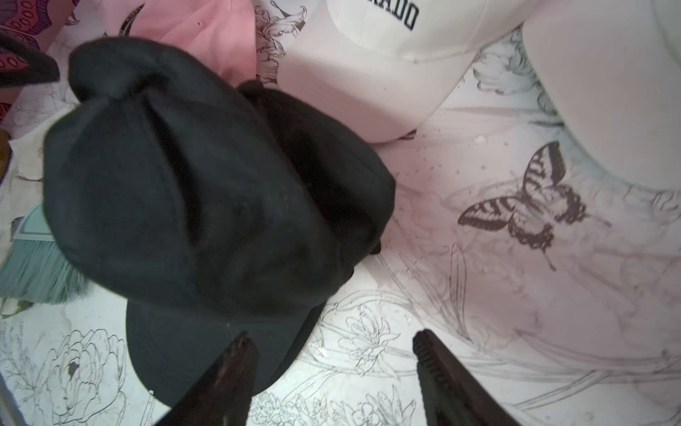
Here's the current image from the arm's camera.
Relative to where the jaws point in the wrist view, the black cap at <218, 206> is 4.2 centimetres up.
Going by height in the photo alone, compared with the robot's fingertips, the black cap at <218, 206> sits higher.
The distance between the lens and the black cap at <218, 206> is 10.5 centimetres.
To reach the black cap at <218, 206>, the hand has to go left.
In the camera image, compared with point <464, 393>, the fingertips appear higher.
